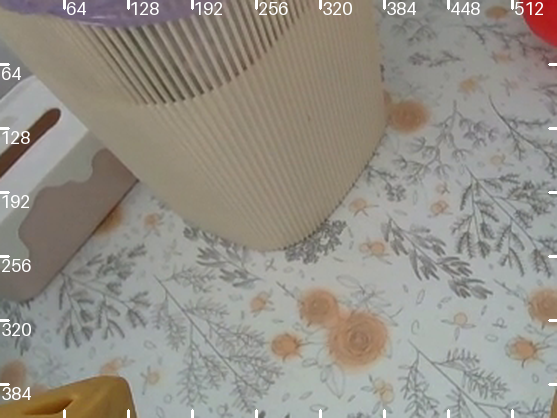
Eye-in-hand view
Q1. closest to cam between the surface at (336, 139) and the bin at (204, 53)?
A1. The bin at (204, 53)

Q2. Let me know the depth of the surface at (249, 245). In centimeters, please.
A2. 51.5 centimetres

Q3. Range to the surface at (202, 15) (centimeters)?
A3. 30.5 centimetres

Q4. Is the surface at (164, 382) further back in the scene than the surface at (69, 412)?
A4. Yes

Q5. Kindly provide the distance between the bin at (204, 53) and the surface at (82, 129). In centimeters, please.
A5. 24.9 centimetres

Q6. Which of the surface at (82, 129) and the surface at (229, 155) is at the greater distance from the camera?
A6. The surface at (82, 129)

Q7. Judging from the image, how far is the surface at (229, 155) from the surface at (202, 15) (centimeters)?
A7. 11.2 centimetres

